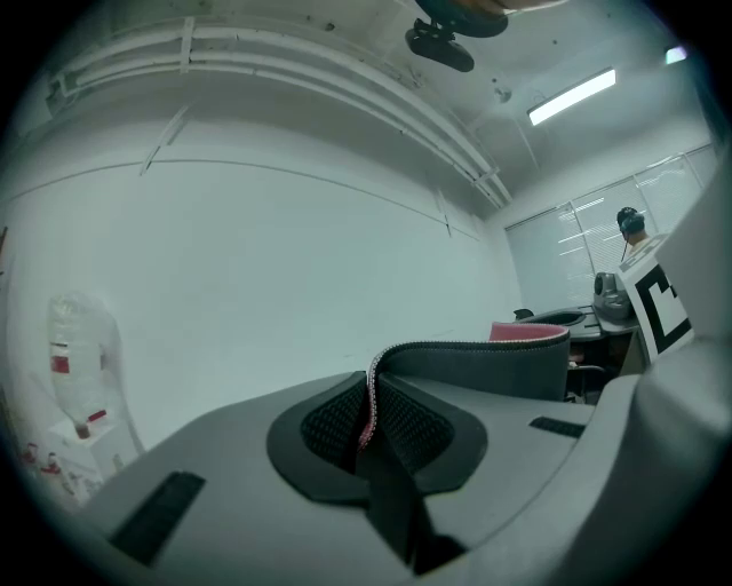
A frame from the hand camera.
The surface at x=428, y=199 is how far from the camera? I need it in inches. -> 65.3 inches
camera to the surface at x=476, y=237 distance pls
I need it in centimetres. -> 213.0 centimetres
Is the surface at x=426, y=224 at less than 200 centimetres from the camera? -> Yes
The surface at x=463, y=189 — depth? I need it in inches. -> 95.9 inches
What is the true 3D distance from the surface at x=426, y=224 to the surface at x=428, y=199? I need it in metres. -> 0.402 metres
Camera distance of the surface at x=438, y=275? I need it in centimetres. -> 141.0 centimetres
